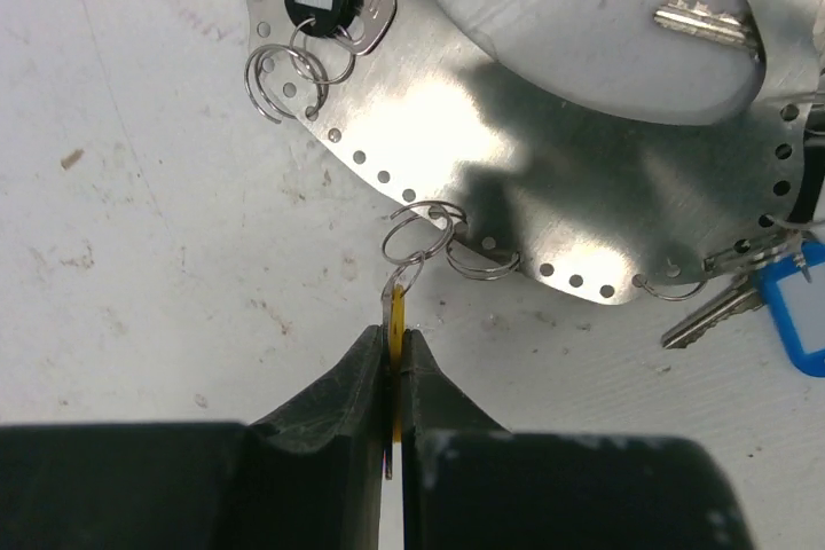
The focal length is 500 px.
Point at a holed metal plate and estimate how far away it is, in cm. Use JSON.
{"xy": [620, 197], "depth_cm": 14.7}
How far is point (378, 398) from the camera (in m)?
0.11
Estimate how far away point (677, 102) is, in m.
0.14
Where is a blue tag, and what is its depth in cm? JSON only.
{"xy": [818, 314], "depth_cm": 14.7}
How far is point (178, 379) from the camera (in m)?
0.21
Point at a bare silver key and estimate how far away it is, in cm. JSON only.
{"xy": [738, 300], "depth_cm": 15.3}
